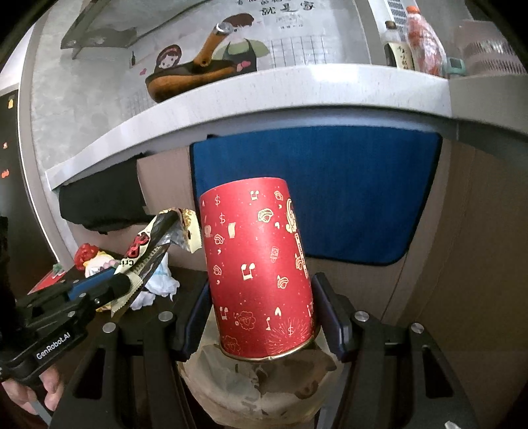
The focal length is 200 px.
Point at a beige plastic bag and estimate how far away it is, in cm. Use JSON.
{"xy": [281, 392], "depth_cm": 17.2}
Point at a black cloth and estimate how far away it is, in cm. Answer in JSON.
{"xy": [105, 201], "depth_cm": 41.4}
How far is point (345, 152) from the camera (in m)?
0.23
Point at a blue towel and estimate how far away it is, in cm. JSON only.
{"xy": [360, 183], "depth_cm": 24.6}
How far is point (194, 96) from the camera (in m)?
0.23
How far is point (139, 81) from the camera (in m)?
0.78
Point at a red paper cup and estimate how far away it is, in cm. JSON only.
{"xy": [259, 279], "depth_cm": 8.2}
